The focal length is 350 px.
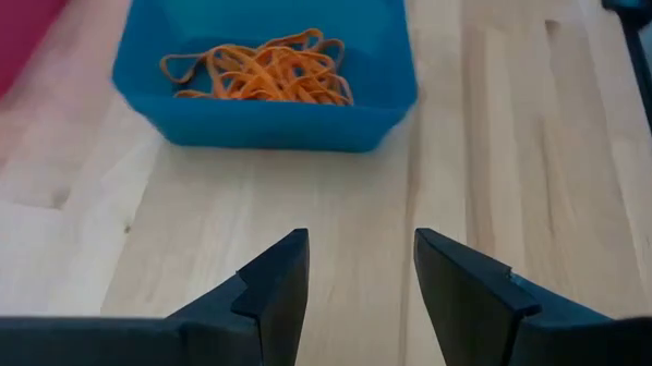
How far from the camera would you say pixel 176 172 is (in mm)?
256

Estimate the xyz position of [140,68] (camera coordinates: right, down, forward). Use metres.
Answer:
(-0.123, -0.076, 0.234)

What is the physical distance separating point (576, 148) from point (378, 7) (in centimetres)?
21.1

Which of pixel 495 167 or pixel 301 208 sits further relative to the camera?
pixel 495 167

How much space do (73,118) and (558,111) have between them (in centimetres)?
40.7

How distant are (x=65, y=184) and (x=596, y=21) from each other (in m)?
0.53

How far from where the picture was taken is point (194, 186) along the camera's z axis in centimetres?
25.2

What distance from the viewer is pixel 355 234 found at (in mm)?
252

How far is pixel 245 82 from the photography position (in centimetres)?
27.0

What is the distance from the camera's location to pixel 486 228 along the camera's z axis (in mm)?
265

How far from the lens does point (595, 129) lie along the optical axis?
318 mm

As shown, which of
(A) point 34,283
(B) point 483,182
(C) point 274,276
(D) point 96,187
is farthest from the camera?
(B) point 483,182

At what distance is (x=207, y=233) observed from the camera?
0.24m

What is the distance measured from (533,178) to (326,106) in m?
0.19

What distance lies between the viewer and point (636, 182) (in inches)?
11.80

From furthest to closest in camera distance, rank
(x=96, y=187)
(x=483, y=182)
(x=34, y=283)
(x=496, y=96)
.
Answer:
(x=496, y=96) → (x=483, y=182) → (x=96, y=187) → (x=34, y=283)

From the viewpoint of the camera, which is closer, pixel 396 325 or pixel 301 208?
pixel 396 325

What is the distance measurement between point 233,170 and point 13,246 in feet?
0.47

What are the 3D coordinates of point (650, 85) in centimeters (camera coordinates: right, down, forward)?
(32.6, -9.8, 35.0)

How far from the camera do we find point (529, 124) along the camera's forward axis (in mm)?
311

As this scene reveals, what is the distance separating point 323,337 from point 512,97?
0.27 metres

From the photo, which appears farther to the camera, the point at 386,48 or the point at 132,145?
the point at 386,48

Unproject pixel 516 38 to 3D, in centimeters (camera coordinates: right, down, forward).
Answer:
(19.2, -14.6, 35.4)
